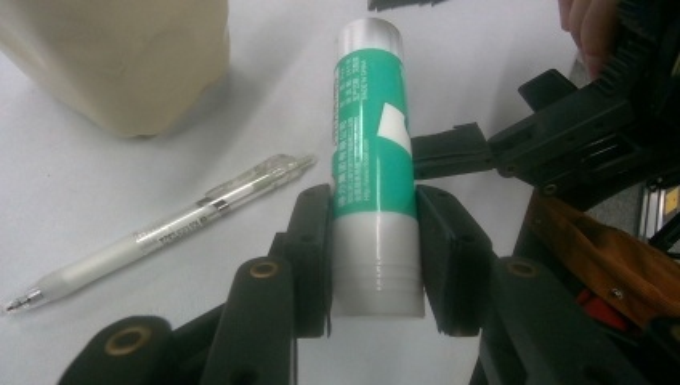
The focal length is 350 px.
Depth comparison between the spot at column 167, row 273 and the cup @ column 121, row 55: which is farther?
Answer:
the spot at column 167, row 273
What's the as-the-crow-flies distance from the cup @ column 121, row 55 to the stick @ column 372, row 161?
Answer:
about 10.2 centimetres
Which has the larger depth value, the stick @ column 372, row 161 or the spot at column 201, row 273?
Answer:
the spot at column 201, row 273
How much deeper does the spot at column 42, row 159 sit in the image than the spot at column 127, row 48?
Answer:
about 4.5 centimetres
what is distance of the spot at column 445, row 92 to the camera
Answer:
about 24.6 centimetres
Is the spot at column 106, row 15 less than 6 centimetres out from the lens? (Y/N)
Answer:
N
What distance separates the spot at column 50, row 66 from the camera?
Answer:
about 12.8 centimetres
